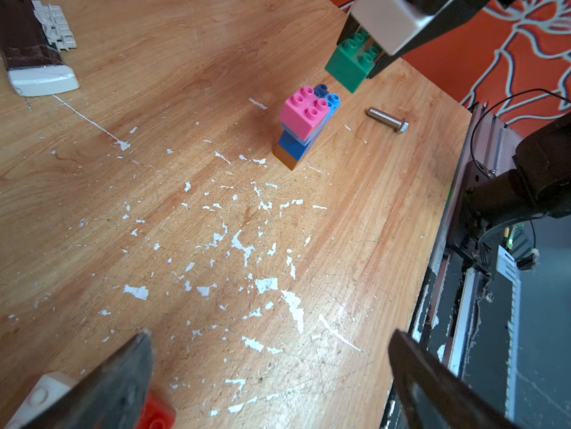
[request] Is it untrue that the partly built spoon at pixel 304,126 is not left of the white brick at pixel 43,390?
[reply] no
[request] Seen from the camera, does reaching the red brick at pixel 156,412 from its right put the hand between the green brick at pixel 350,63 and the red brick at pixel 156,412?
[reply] yes
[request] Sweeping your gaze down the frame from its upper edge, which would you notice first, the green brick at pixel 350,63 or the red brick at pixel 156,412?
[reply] the green brick
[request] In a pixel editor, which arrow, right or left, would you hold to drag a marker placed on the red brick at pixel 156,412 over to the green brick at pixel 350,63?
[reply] right
